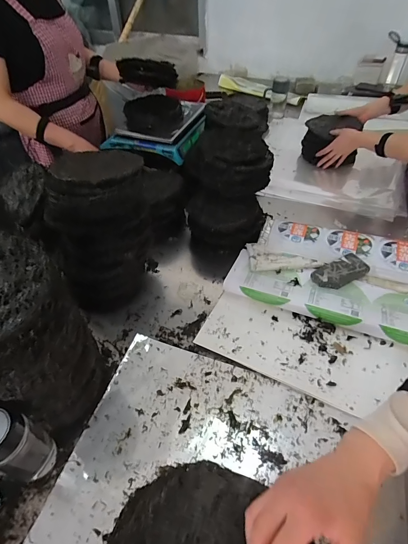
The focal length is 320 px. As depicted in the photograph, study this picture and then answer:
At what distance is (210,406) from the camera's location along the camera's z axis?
62.3cm

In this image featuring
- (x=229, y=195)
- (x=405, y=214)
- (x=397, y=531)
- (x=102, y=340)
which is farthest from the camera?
(x=405, y=214)

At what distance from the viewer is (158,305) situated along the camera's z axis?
2.634ft

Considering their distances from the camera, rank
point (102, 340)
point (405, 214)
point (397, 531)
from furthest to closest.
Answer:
point (405, 214) → point (102, 340) → point (397, 531)

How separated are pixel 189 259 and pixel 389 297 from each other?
525 mm

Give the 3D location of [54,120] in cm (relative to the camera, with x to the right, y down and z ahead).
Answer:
(-50.0, -50.6, 105.9)

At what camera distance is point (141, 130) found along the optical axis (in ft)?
3.821

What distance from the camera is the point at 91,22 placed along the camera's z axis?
2224mm

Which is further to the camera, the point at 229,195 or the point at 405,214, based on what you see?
the point at 405,214

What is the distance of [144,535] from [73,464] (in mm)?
284

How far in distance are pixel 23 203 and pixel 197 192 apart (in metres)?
0.501

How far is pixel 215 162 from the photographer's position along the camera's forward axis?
862 millimetres

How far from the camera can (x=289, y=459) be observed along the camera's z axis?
55.9cm

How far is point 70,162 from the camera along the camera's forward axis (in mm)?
710

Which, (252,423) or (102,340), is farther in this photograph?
(102,340)

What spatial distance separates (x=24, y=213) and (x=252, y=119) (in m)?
0.811

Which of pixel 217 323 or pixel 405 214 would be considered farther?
pixel 405 214

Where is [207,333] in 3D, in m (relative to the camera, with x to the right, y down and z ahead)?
(0.009, 0.142, 0.728)

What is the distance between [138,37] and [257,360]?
2.214 m

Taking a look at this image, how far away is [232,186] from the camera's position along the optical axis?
0.828 metres

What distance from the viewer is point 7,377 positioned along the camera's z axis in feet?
1.373

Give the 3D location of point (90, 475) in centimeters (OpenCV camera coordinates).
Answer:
(-19.4, 34.9, 54.3)

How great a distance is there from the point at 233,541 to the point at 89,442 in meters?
0.352
